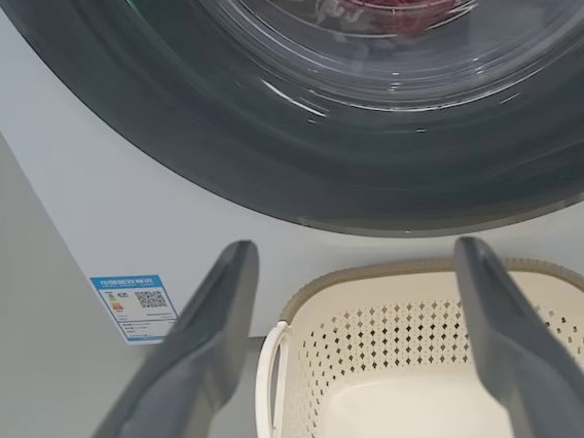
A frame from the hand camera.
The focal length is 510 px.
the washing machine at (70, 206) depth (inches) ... 15.8
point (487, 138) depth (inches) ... 11.9
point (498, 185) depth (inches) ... 12.3
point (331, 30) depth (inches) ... 14.5
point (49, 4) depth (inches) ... 10.2
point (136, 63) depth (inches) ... 11.2
